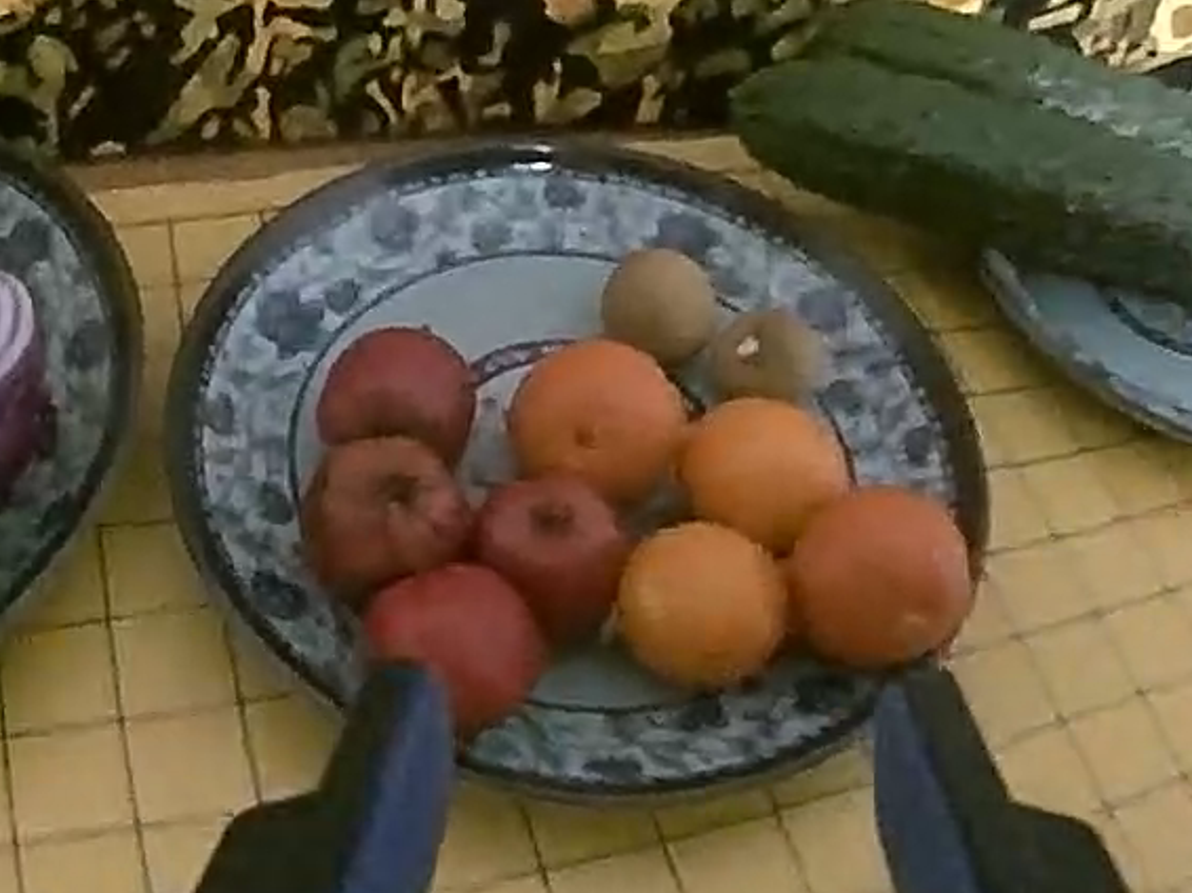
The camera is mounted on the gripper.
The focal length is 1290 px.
Is the red apple at (384, 512) narrow enough for gripper fingers that max out at 0.07 metres? True or false? True
To be centred horizontally in the shot, must the red apple at (384, 512) move to the right or to the left? right
